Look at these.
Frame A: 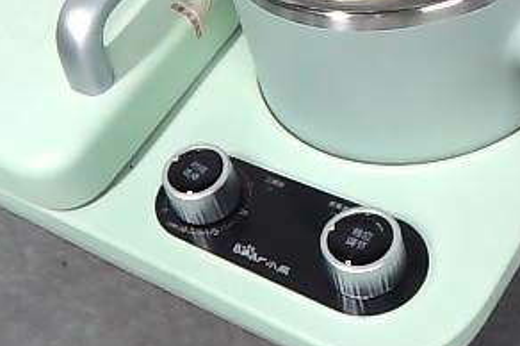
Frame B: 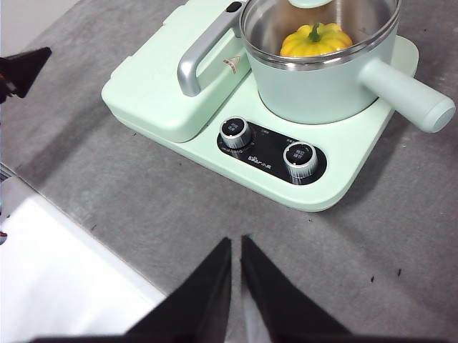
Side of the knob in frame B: right.
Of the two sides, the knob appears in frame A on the right.
